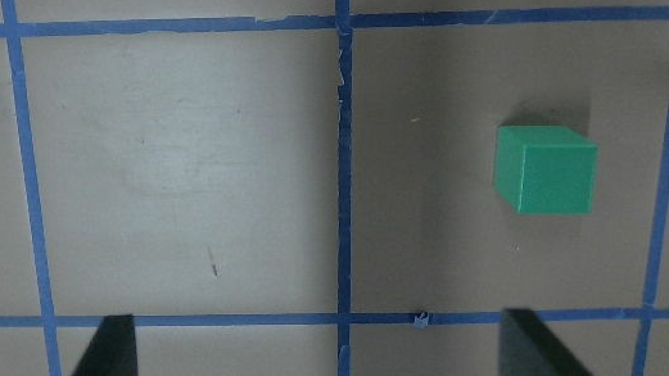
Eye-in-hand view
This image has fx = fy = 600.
How wide does the hand have to open to take the green block? No need to be exact. The green block: about 0.07 meters.
From where this photo was taken, how far away is the green block? No need to be exact. Around 0.39 meters.
